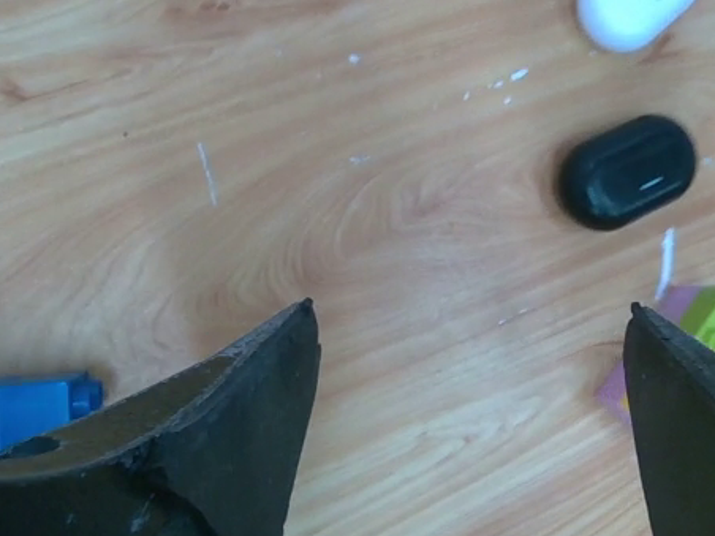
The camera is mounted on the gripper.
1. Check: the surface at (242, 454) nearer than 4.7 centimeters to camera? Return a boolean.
False
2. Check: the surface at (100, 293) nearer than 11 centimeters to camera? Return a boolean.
False
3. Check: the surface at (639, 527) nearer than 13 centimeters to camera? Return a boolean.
False
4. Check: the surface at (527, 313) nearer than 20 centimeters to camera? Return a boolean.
False
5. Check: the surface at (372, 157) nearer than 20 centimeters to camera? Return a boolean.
False
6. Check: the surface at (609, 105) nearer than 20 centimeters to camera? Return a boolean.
False
